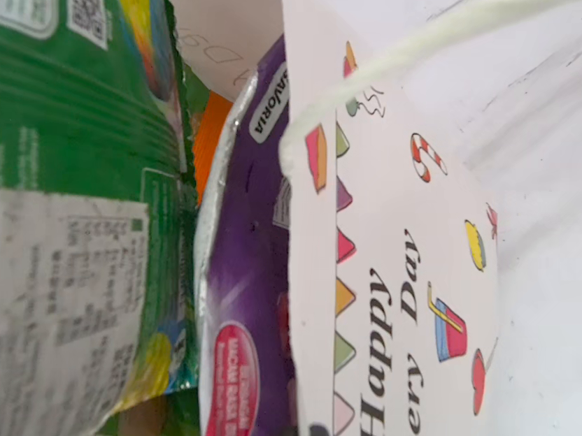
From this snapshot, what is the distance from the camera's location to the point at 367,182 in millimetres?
149

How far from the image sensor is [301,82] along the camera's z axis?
4.60 inches

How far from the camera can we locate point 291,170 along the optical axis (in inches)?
4.34

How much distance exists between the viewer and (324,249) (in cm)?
11.9

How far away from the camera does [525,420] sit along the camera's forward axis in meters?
0.313

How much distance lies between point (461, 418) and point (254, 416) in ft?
0.375

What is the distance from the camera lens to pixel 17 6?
0.259 feet

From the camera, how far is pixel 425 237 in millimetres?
183

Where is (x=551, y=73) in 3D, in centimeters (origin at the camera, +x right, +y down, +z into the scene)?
(21.3, -11.1, 37.4)

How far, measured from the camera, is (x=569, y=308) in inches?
12.72

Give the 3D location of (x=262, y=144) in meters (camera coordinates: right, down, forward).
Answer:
(-0.008, -0.019, 0.126)

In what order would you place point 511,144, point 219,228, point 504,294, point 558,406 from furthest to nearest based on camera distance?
point 511,144 → point 504,294 → point 558,406 → point 219,228

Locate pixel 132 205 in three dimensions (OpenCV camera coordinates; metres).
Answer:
(-0.035, -0.003, 0.106)

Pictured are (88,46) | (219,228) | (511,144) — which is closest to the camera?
(88,46)

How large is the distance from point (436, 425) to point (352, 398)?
60mm

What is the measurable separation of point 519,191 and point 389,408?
0.890 ft

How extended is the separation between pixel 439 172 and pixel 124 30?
0.153m

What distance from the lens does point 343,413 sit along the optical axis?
0.116m

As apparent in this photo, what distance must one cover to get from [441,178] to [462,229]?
3.0 cm

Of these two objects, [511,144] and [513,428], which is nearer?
[513,428]

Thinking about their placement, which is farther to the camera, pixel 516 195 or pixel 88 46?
pixel 516 195
